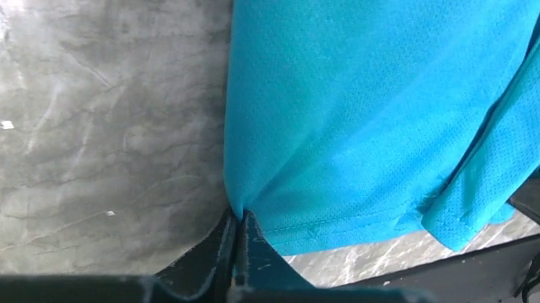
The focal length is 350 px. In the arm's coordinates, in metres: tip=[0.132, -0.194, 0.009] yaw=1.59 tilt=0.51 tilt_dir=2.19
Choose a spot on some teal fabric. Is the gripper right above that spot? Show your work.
Teal fabric: at (385, 116)
Where the gripper would land: (240, 217)
Error right in the picture ≈ 0.061 m
Error up in the picture ≈ 0.038 m
Picture right, in the arm's axes = (cos(yaw), sin(yaw)) = (cos(1.59), sin(1.59)) = (-0.019, 1.000)
Picture up, in the arm's axes = (-sin(yaw), cos(yaw)) = (-1.000, -0.019)
Move = error right × picture right + error up × picture up = 0.061 × (-0.019, 1.000) + 0.038 × (-1.000, -0.019) = (-0.039, 0.060) m
Target = tip + move = (0.132, -0.194) + (-0.039, 0.060) = (0.093, -0.134) m
Distance to move = √((-0.039)² + 0.060²) = 0.072 m
Lined up (within 0.02 m)? 0.072 ≥ 0.02, so no
